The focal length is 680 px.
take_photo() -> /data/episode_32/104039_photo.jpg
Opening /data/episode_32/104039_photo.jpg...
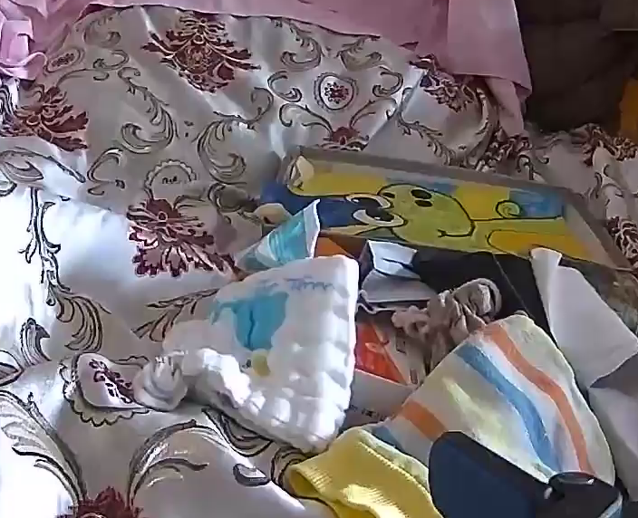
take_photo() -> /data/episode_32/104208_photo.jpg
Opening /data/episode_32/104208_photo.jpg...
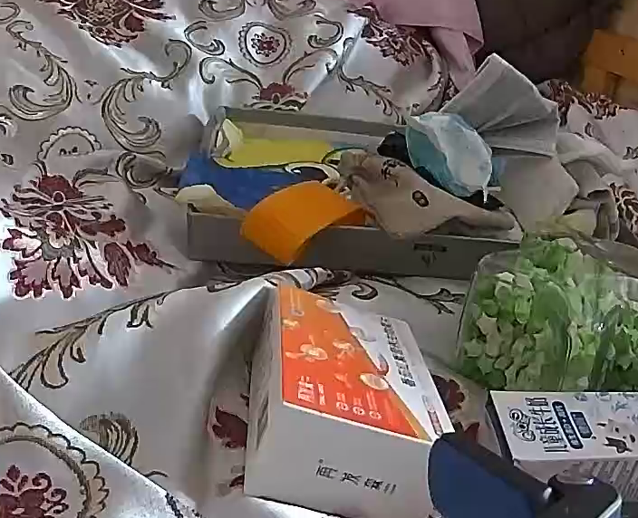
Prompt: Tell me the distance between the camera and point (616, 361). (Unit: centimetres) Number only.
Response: 35.0

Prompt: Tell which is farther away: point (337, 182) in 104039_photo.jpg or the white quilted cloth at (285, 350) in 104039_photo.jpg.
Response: point (337, 182) in 104039_photo.jpg

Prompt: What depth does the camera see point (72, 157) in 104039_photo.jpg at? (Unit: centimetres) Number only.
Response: 71.3

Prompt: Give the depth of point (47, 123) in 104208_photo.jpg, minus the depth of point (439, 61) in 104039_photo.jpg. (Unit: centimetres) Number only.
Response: -51.2

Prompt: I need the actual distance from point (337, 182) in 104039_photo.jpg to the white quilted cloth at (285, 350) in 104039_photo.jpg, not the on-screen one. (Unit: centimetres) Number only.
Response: 45.3

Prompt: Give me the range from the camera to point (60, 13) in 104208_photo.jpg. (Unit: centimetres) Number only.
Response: 68.5

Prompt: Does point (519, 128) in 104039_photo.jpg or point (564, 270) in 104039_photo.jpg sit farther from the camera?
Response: point (519, 128) in 104039_photo.jpg

